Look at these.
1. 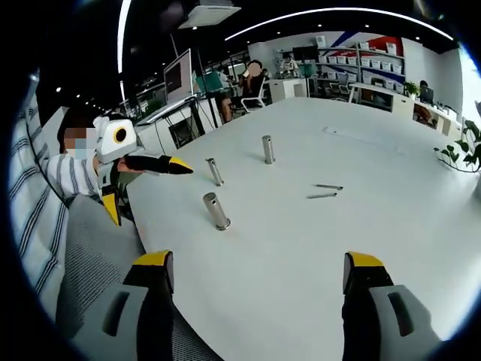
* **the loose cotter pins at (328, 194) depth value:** 10.1 in.
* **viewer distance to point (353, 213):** 8.4 in.
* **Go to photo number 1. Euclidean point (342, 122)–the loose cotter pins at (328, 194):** 16.2 in.
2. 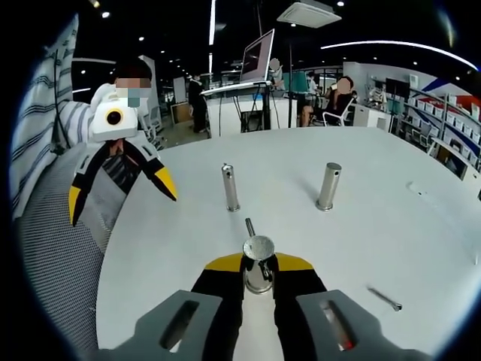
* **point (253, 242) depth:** 3.7 in.
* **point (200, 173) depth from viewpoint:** 12.1 in.
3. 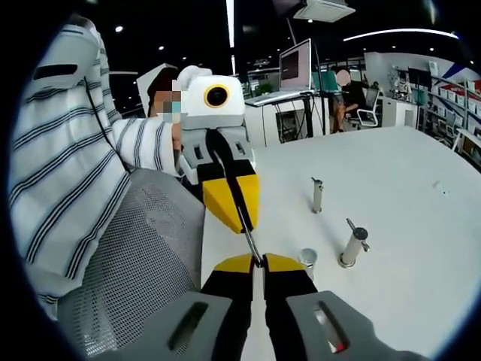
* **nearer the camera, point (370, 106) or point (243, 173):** Point (243, 173).
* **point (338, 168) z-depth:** 14.2 in.
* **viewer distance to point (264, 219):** 11.0 in.
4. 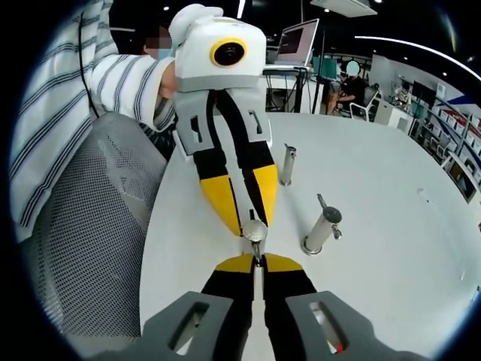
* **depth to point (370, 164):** 11.8 in.
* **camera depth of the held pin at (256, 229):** 4.5 in.
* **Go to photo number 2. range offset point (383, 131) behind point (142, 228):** 18.3 in.
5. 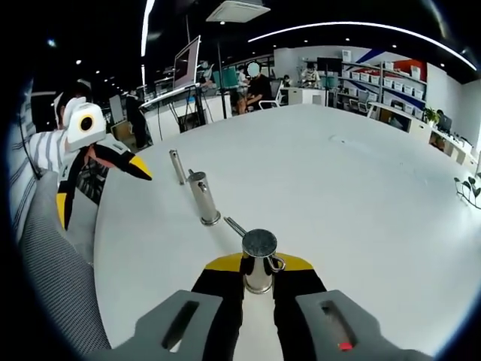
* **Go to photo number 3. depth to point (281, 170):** 16.1 in.
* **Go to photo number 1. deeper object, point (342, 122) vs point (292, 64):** Point (292, 64).
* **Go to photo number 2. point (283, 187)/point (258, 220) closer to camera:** Point (258, 220).
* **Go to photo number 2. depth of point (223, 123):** 72.9 in.
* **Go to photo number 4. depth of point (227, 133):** 15.0 in.
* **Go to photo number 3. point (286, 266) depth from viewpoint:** 3.4 in.
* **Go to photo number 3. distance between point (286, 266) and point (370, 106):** 97.4 in.
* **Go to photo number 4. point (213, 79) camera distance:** 4.2 in.
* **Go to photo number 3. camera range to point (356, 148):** 17.0 in.
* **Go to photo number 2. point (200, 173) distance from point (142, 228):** 6.3 in.
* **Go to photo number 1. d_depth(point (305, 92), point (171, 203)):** 115.2 in.
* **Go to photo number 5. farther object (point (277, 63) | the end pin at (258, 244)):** Point (277, 63).
